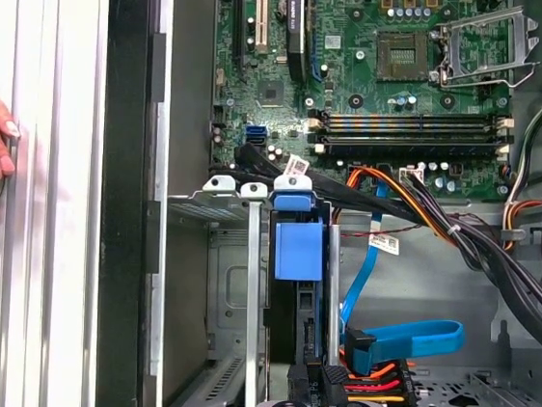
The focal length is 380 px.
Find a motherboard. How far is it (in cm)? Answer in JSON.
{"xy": [330, 82], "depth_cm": 32.4}
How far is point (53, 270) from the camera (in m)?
0.352
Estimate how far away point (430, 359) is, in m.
0.328
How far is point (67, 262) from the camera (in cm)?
35.1
